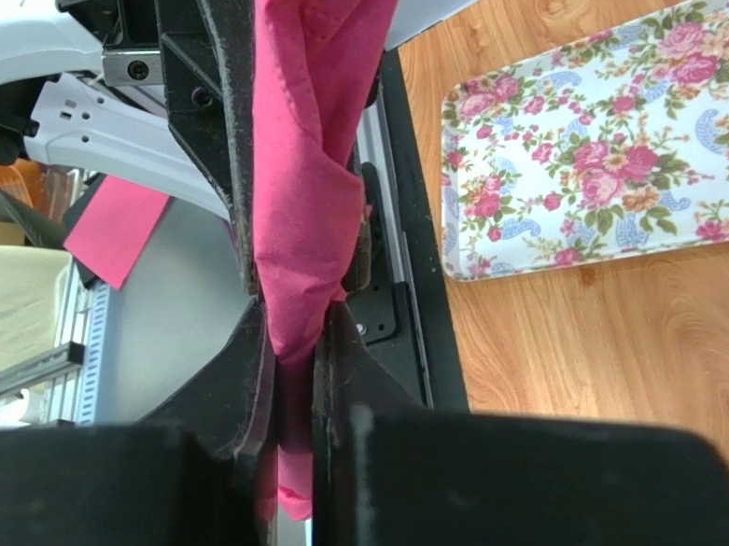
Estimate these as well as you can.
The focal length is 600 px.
- the floral-print tray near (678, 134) separation from fingertips (cm): 44
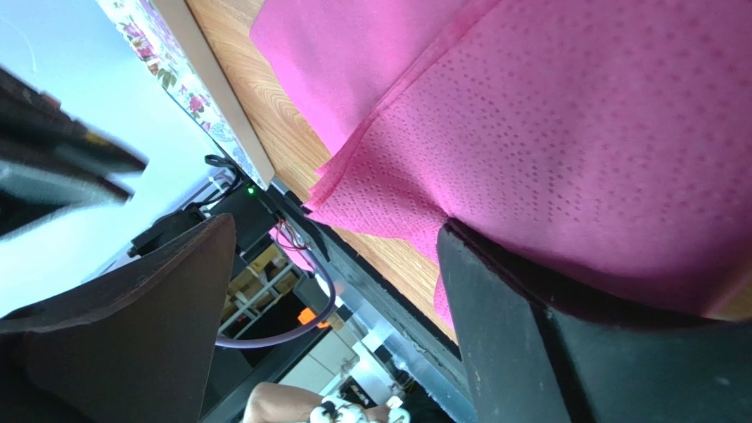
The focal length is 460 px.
- the pink napkin near (582, 126) separation from fingertips (cm): 9
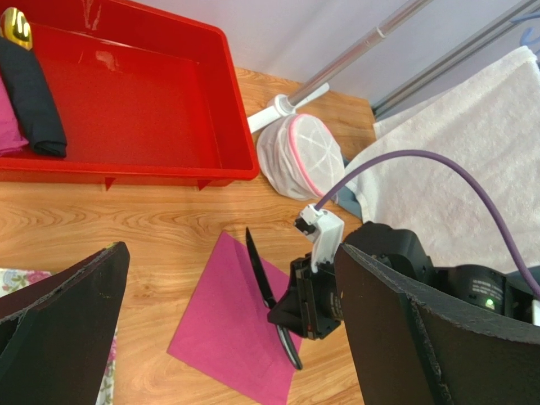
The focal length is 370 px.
- the black knife separation from fingertips (cm): 40
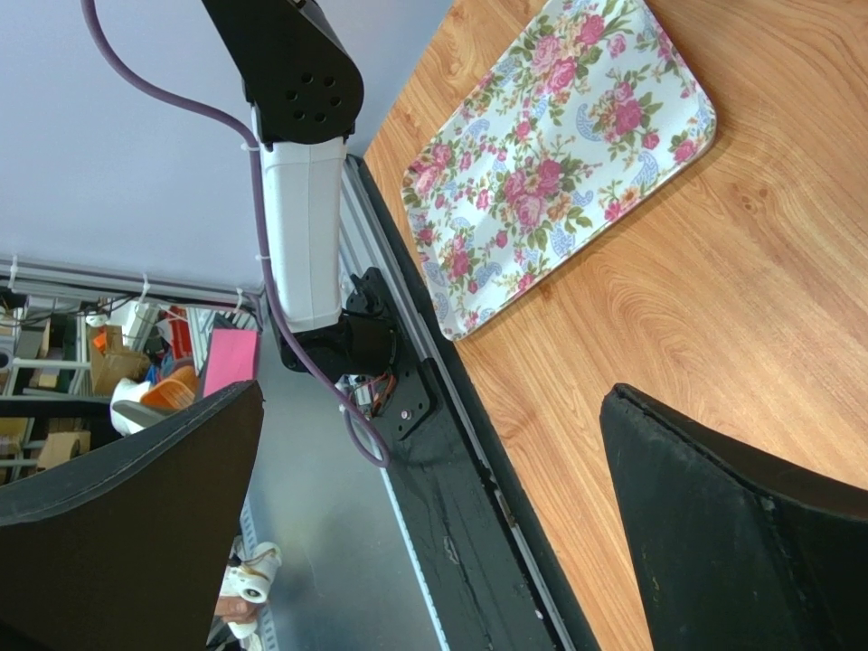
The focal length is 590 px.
- the floral-print tray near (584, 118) separation from fingertips (cm): 39
